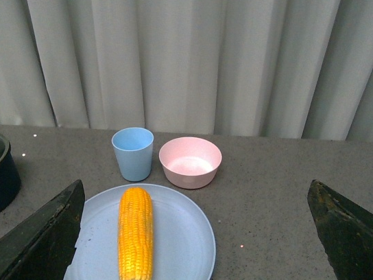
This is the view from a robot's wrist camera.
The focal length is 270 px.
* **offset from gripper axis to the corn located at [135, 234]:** left: 2.1 inches and down: 9.5 inches
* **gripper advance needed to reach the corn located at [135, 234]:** 6.7 inches
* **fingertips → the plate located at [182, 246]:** 13.3 inches
